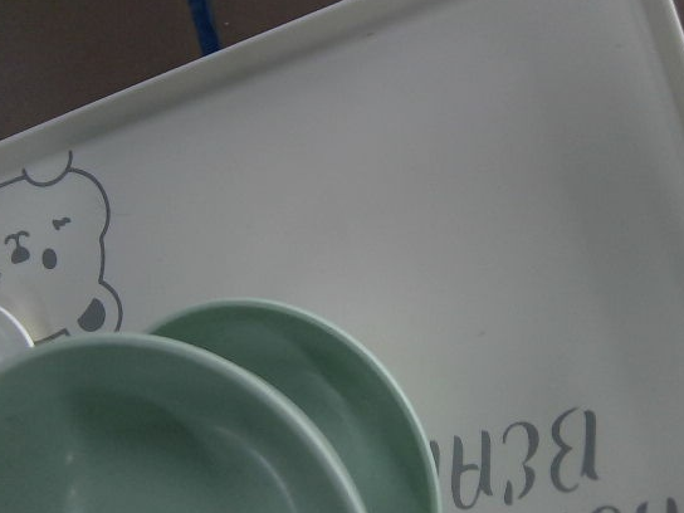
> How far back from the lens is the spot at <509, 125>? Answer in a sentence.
The z-distance from the camera to the spot at <509, 125> is 0.234 m.
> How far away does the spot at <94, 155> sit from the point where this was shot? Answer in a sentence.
The z-distance from the camera to the spot at <94, 155> is 0.282 m.
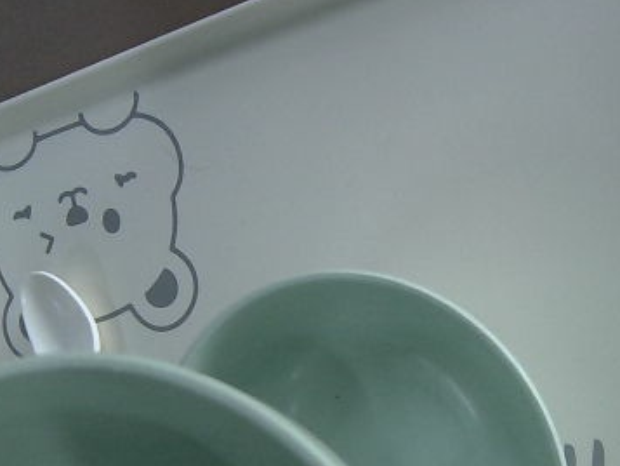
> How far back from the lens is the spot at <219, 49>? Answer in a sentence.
The z-distance from the camera to the spot at <219, 49> is 0.325 m.
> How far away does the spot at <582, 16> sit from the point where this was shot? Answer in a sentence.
The z-distance from the camera to the spot at <582, 16> is 0.266 m.
